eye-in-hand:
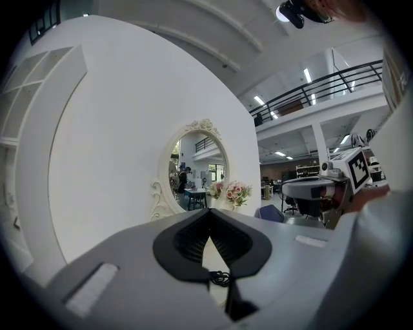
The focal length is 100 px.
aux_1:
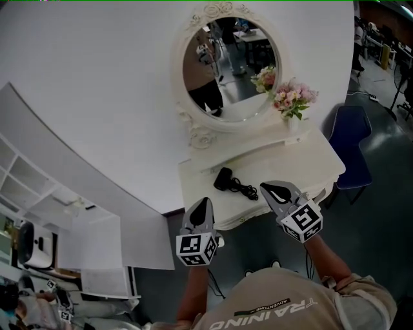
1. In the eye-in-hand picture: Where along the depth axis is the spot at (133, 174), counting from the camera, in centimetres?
42.6 centimetres
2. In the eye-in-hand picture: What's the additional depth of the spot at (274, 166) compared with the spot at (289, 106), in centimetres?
342.9 centimetres
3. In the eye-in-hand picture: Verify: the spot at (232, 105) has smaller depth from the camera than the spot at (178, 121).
Nope
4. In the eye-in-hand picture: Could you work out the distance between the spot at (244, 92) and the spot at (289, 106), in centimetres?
223.0 centimetres
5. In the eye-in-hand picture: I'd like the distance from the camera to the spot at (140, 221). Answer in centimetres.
40.7 centimetres
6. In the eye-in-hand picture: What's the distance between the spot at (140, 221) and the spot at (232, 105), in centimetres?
124.6 centimetres
